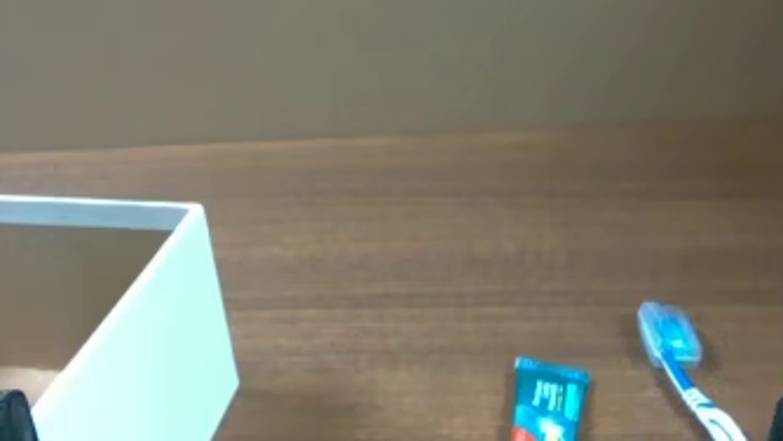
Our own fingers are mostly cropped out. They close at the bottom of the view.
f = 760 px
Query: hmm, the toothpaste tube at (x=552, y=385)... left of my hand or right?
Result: right
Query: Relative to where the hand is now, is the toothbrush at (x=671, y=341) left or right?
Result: right
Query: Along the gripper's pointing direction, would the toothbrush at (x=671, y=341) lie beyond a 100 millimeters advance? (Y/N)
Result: Y
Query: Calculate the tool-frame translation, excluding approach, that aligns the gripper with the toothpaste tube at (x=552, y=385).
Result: right by 58 millimeters, down by 170 millimeters
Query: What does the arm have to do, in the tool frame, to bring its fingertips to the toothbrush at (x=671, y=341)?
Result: right by 121 millimeters, down by 168 millimeters, forward by 229 millimeters
